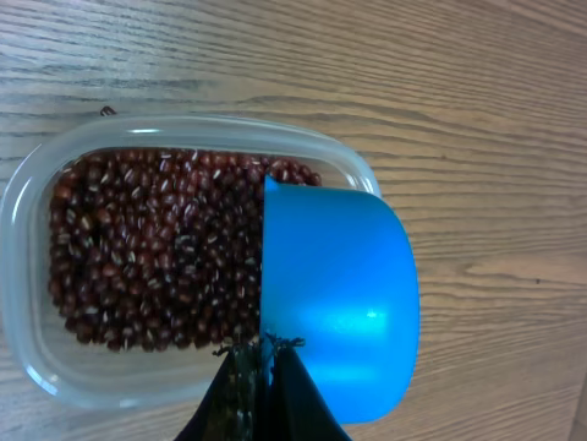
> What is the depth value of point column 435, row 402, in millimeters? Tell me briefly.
Along the camera's viewing axis, point column 435, row 402 is 376 millimeters out.
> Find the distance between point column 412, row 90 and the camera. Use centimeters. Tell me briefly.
Measured from the camera, point column 412, row 90 is 28.2 centimeters away.
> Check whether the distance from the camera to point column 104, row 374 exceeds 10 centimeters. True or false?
true
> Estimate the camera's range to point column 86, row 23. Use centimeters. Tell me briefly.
The depth of point column 86, row 23 is 18.3 centimeters.
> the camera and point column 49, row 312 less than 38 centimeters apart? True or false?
true
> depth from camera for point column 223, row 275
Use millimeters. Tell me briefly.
Point column 223, row 275 sits 191 millimeters from the camera.
